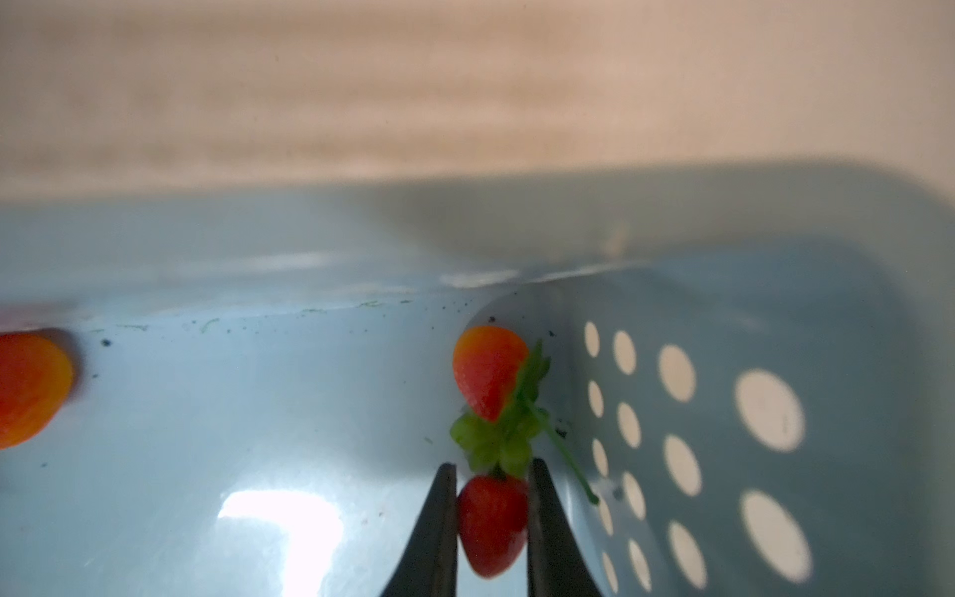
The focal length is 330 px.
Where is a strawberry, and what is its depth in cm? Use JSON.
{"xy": [492, 351], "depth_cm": 10.5}
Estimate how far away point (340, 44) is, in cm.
10.4
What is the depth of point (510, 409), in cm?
10.4
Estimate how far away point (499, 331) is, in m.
0.106
